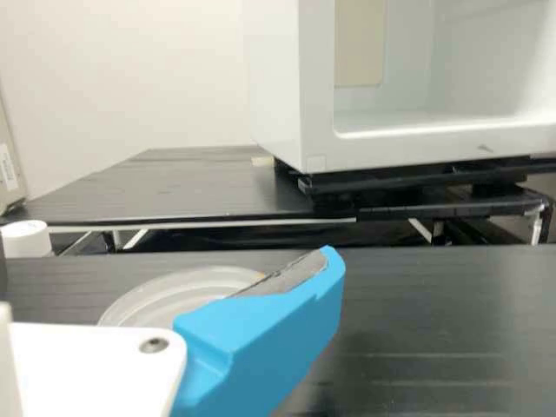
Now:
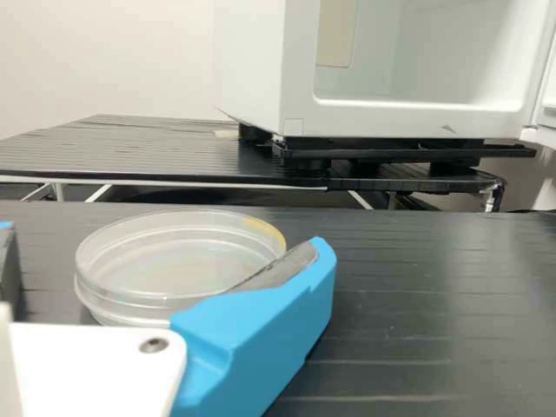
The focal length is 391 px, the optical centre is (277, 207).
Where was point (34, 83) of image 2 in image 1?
[103, 153]
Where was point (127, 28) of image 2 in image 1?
[183, 100]
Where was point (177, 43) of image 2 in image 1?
[227, 110]
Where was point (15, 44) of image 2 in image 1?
[87, 120]
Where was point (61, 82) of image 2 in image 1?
[126, 151]
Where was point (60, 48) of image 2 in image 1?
[126, 121]
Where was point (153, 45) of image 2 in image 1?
[206, 114]
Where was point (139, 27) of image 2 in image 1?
[193, 99]
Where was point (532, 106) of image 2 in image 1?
out of view
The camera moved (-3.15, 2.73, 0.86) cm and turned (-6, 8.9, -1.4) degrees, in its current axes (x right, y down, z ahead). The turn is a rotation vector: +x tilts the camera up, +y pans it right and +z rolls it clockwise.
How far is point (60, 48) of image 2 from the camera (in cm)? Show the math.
In image 1: (126, 121)
Lens distortion: small
Corrected for the turn = (126, 121) rotated by (6, -8.9, 1.4) degrees = (48, 63)
Parallax in y = 63 - 48 = 15 px
Pixels from centre = 63 - 207 = -144 px
Depth = (focal length * move down - pixels from centre * move ahead) / parallax = (391 * 2.73 - (-144) * 0.86) / 15 = (1067.43 - (-123.84)) / 15 = 1191.27 / 15 = 79.4 cm
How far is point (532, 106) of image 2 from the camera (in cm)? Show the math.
In image 1: out of view, so can't triangulate
Estimated depth: about 43.4 cm
